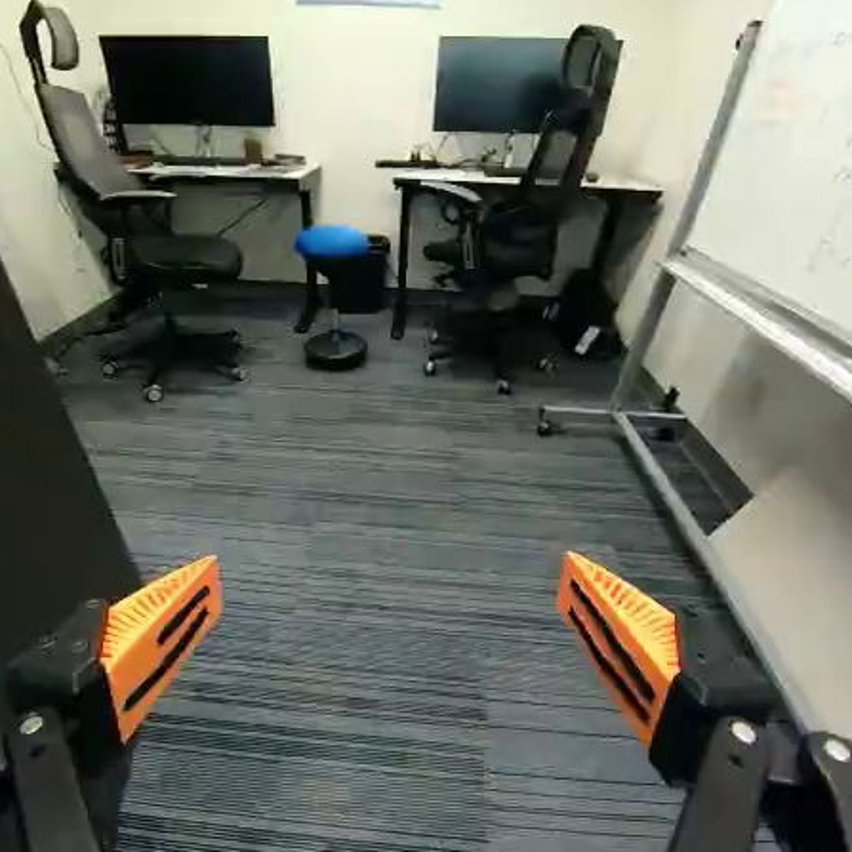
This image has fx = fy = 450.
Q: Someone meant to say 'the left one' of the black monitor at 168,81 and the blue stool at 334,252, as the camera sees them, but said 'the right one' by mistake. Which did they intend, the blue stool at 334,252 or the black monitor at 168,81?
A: the black monitor
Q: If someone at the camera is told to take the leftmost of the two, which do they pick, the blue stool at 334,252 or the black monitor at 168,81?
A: the black monitor
